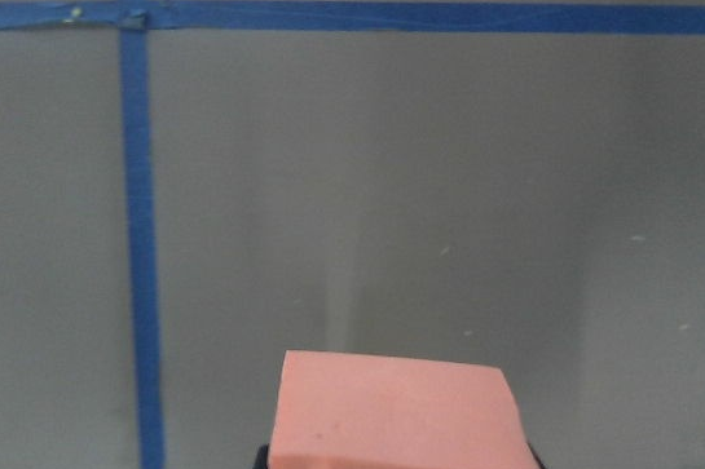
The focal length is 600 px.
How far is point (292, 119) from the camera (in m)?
0.216
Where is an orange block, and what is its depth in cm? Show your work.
Position in the image: (401, 464)
Edges: (269, 459), (533, 459)
Size in the image = 533 − 269 = 264 px
True size ≈ 6.0 cm
Distance = focal length × true size / size in the image = 600 × 6.0 / 264 = 13.6 cm
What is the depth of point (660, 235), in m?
0.221
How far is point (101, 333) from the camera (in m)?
0.227
